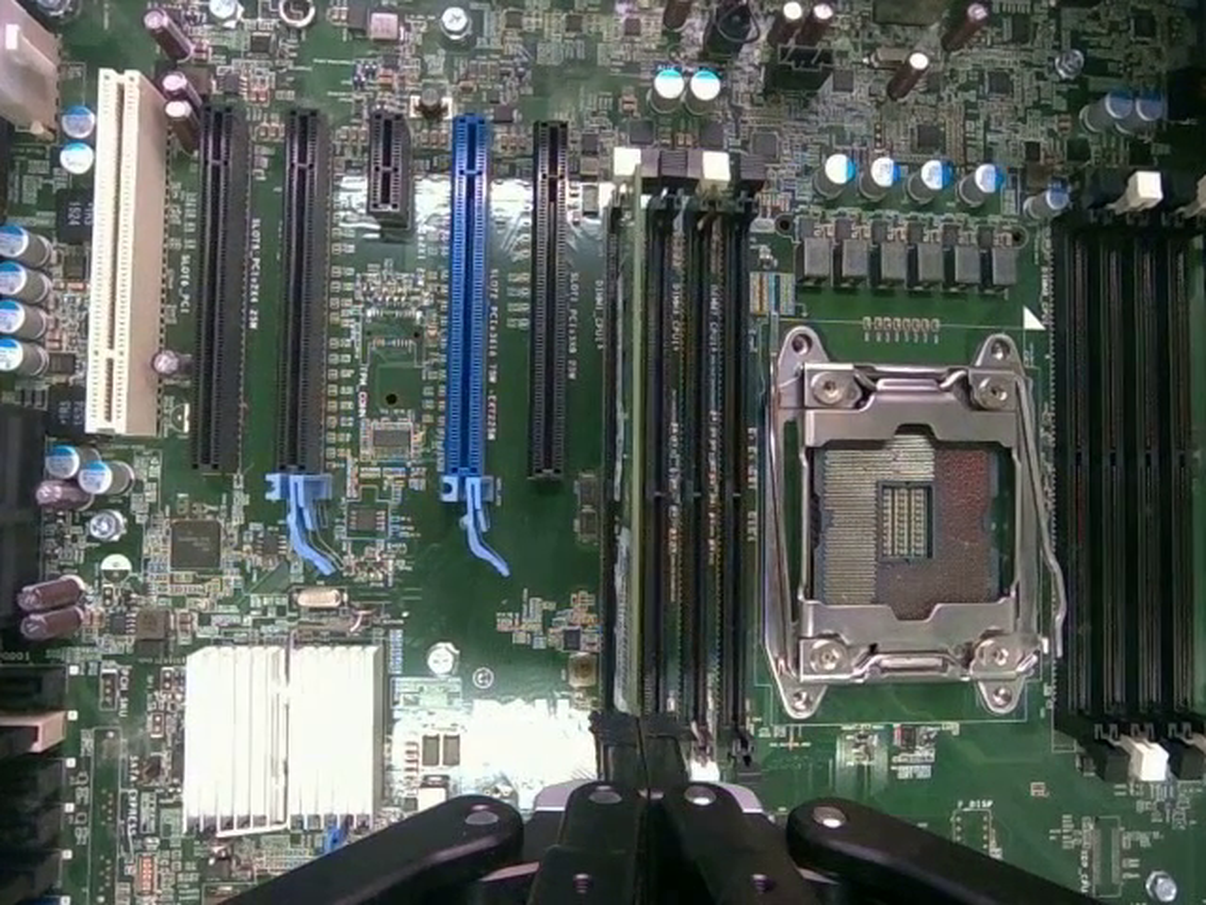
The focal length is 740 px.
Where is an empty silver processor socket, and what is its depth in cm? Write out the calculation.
Position in the image: (914, 500)
Endpoints: (910, 367), (914, 680)
Size in pixels = √((914 - 910)² + (680 - 367)²) = 313 px
Actual size ≈ 8.4 cm
Depth = focal length · actual size / size in pixels = 740 · 8.4 / 313 = 19.9 cm
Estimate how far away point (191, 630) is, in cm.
18.6
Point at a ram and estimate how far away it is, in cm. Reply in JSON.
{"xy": [637, 474], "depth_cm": 18.7}
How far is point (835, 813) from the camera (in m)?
0.10
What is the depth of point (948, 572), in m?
0.20
